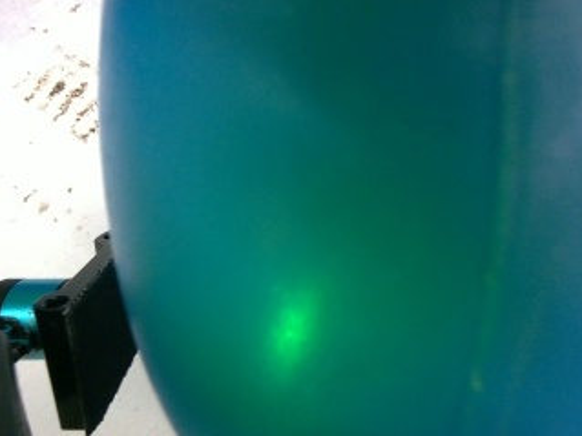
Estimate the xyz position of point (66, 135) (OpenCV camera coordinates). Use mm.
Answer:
(-121, -44, 207)

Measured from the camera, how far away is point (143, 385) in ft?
0.554

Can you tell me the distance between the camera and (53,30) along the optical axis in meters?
0.230

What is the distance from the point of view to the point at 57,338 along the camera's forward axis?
0.064m

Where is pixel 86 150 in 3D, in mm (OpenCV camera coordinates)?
(-109, -36, 205)

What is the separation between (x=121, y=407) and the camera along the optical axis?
165mm

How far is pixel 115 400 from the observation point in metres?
0.166

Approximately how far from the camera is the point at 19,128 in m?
0.206

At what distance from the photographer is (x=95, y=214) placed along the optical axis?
0.193 m

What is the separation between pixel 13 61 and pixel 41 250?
120 mm

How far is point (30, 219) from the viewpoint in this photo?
189mm

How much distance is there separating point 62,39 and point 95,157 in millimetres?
86

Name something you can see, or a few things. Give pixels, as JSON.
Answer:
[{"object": "blue bottle", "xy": [356, 208]}]
